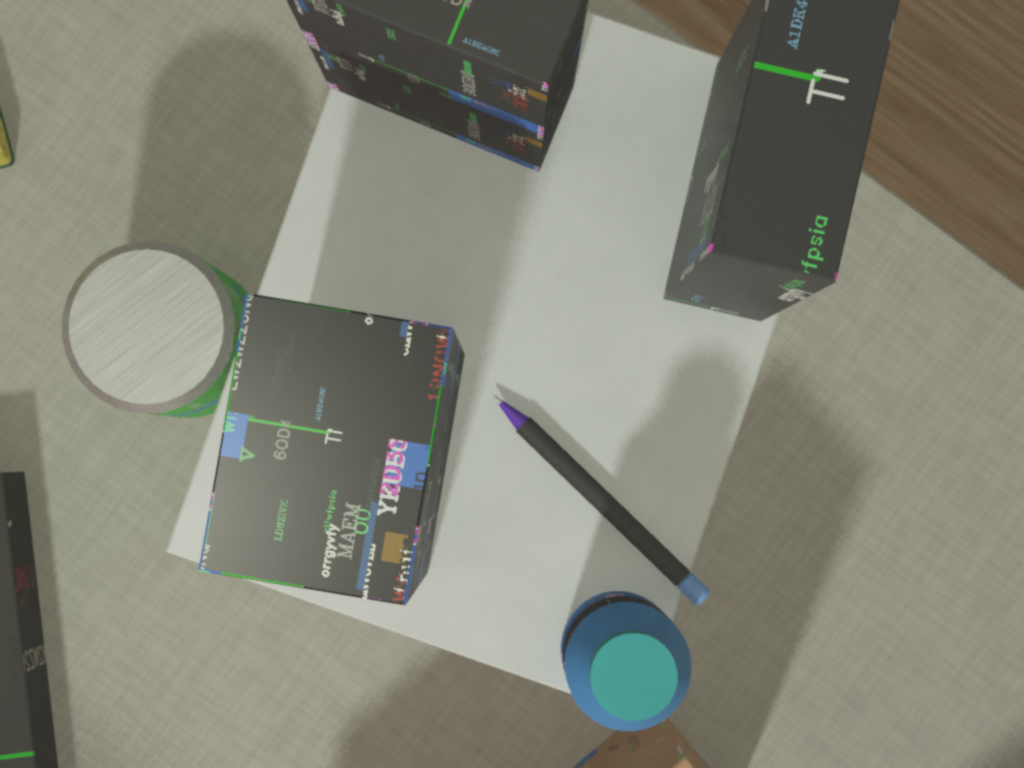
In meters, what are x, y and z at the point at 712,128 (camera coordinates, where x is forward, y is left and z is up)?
(0.689, -0.073, 0.093)

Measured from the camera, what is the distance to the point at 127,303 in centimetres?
80.6

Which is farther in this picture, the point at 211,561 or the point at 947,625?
the point at 947,625

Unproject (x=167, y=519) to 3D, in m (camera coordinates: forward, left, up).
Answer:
(0.913, 0.166, -0.065)

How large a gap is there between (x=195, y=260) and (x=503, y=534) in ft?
0.60

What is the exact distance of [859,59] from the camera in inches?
22.76

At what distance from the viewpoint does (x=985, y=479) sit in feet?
3.00

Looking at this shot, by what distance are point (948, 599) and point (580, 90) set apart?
328 millimetres

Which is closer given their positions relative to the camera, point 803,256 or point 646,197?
point 803,256

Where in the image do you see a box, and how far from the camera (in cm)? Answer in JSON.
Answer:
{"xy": [780, 155], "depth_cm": 57.7}

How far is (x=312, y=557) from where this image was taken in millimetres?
583

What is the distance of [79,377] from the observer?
0.81 meters

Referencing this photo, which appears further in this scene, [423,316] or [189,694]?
[189,694]

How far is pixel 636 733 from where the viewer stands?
861 millimetres

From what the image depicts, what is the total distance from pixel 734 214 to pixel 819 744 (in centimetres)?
41.0

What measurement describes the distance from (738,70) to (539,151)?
0.10 meters

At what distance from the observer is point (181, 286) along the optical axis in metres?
0.81

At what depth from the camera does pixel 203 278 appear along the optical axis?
80.7cm
